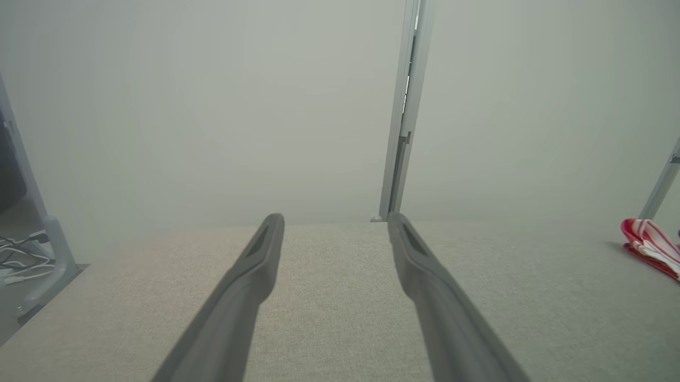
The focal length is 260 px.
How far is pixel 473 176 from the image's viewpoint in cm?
78.1

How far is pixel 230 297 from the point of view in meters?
0.065

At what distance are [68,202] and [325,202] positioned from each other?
667 millimetres

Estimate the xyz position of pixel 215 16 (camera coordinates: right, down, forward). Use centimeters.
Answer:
(-26.5, -36.5, 54.8)

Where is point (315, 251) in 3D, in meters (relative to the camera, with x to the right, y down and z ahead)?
(-0.034, 0.097, 0.379)

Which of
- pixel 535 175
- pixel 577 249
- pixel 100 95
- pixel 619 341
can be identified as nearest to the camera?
pixel 619 341

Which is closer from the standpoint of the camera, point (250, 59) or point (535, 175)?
point (250, 59)

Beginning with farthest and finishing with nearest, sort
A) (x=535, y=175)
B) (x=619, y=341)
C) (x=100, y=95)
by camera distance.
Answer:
(x=535, y=175) → (x=100, y=95) → (x=619, y=341)

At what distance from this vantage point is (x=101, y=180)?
63.5 centimetres

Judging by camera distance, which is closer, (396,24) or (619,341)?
(619,341)

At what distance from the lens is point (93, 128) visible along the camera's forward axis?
23.06 inches

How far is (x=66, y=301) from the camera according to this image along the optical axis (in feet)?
0.923

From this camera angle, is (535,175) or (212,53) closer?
(212,53)

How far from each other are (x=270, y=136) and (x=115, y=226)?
0.491 meters

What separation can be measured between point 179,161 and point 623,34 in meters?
1.246

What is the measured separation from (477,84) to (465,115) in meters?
0.085

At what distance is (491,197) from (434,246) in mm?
522

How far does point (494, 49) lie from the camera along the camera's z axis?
0.661 metres

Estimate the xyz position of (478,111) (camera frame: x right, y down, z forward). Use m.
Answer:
(0.385, -0.205, 0.714)

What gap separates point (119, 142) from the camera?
0.609m

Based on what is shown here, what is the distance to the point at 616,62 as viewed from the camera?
690 millimetres

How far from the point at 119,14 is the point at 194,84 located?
0.190 meters

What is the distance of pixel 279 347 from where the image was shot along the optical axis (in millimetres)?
231
